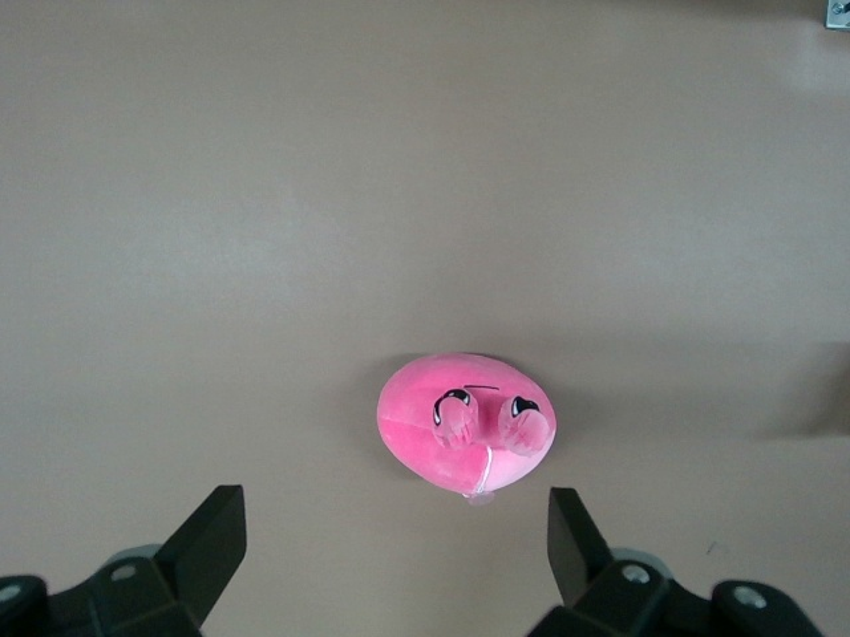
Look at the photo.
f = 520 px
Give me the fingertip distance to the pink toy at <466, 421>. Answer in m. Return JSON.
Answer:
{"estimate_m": 0.284}
